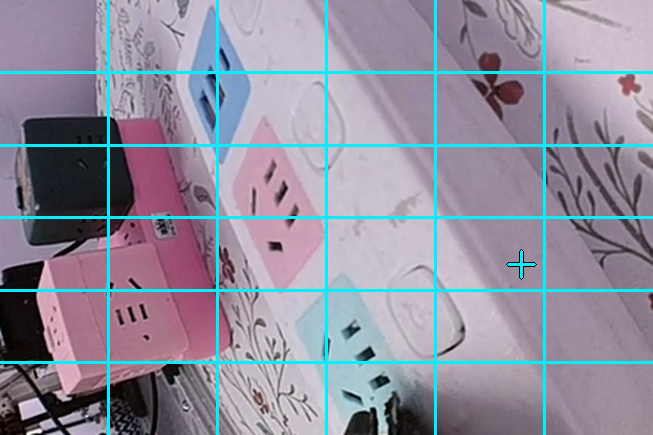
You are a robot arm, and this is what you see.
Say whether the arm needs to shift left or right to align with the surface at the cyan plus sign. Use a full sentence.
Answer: Horizontally, the surface at the cyan plus sign is offset from the gripper to the right.
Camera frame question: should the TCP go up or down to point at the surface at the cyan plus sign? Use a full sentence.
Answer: In the camera picture, the jaws need to travel toward the surface at the cyan plus sign by going up.
